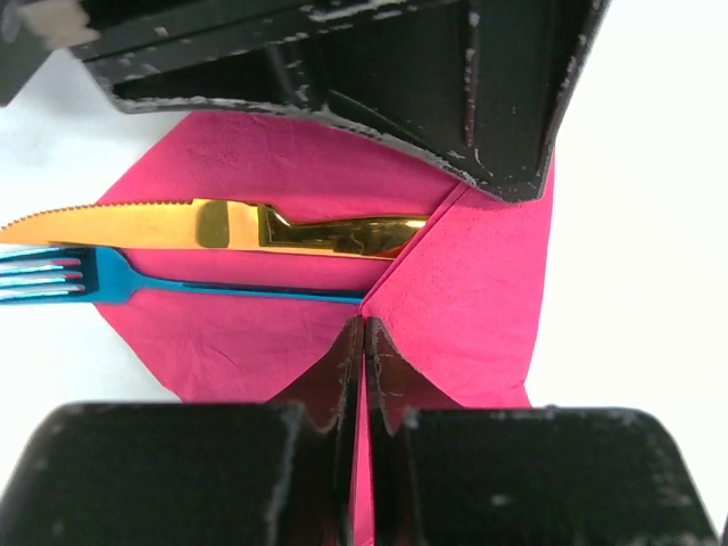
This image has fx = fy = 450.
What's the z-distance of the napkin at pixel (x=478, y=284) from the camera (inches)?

about 6.7 inches

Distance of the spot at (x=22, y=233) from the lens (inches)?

about 7.0 inches

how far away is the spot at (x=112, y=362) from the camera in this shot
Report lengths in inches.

about 7.4 inches

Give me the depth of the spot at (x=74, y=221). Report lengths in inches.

about 6.8 inches

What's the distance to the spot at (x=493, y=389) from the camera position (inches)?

about 7.2 inches

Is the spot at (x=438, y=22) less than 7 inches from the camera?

yes

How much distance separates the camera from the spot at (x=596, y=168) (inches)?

about 6.4 inches

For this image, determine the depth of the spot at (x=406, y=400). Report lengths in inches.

about 3.2 inches

